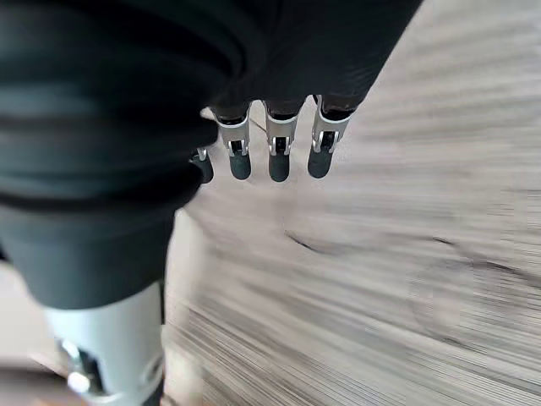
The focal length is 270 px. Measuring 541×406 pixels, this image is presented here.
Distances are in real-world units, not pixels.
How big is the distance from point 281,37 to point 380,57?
0.033 metres

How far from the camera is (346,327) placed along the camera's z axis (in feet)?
1.943

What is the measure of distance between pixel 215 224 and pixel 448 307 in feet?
2.456

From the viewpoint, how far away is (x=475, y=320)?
1.539ft

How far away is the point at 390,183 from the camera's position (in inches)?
26.67

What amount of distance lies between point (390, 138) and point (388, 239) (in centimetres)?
29.7

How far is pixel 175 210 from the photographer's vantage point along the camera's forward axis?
2.78 inches

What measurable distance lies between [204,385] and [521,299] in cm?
74.5

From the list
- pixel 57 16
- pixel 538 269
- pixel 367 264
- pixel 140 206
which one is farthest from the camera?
pixel 367 264

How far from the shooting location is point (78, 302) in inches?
2.54

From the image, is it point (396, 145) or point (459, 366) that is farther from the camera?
point (396, 145)

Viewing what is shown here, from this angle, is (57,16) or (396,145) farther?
(396,145)

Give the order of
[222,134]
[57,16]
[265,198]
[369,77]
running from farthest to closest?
[265,198], [222,134], [369,77], [57,16]

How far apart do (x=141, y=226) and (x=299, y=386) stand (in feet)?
2.181

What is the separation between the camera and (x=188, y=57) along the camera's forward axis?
0.054 m

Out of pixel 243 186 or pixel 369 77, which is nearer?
pixel 369 77

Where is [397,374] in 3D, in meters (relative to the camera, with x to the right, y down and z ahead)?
(0.263, 0.297, 0.503)

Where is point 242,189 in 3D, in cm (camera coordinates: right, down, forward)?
(-5.9, -10.1, 102.6)

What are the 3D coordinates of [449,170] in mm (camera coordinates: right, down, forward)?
(436, -104, 609)

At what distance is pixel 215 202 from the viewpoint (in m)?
1.094

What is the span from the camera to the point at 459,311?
489mm

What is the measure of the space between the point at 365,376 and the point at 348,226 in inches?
13.21

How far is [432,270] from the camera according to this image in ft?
1.782
